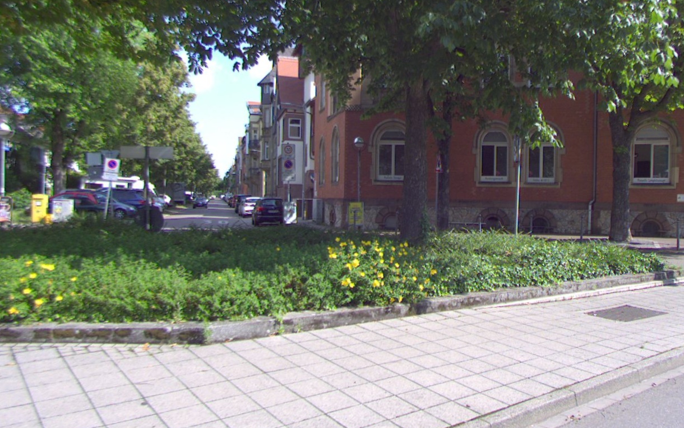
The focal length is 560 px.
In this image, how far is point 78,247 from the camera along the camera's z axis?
7601 millimetres

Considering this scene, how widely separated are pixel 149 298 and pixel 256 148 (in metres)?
71.7

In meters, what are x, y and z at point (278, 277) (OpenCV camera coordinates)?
(-0.66, 0.65, 6.13)

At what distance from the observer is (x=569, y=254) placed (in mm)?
9115

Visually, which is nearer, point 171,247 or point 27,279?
point 27,279

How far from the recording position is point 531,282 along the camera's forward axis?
811 centimetres

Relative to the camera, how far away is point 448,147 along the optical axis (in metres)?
24.2

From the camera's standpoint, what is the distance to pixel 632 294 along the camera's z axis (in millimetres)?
8772

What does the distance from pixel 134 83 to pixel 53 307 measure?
127 ft

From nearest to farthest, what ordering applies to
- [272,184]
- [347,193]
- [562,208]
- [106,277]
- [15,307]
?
1. [15,307]
2. [106,277]
3. [562,208]
4. [347,193]
5. [272,184]

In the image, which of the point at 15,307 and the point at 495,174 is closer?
the point at 15,307

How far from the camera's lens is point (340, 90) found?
19595 millimetres

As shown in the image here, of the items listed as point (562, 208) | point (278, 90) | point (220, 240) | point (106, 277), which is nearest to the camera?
point (106, 277)

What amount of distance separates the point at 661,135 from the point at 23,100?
41449 millimetres

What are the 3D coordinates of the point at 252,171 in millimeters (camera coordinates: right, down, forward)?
(-12271, -5630, 79644)

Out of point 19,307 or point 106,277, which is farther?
point 106,277

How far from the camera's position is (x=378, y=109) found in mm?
21646

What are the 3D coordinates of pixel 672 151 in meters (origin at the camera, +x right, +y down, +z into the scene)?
(13.43, -2.46, 21.23)

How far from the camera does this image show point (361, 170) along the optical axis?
80.8 feet

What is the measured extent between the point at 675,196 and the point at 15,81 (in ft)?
126

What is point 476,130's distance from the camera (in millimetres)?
23910

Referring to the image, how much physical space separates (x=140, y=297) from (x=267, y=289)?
46.7 inches

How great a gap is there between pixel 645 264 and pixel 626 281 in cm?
114
